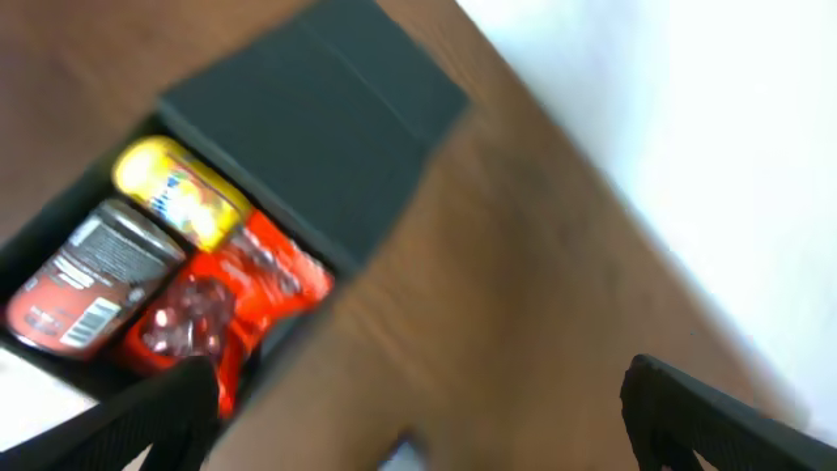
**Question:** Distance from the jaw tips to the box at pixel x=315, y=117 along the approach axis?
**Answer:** Approx. 32.4 centimeters.

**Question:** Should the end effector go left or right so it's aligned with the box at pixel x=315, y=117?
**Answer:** Left, that's it.

